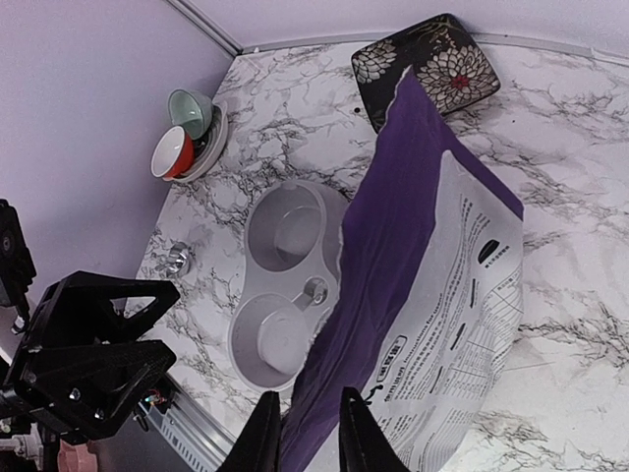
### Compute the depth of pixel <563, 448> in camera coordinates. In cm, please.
23.4 centimeters.

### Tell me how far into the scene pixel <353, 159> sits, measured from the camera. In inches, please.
19.1 inches.

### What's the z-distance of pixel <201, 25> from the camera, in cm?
69.8 centimeters.

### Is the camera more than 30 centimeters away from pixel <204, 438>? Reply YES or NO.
YES.

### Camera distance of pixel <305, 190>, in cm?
45.9 centimeters.

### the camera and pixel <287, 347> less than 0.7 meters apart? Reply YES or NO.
YES.

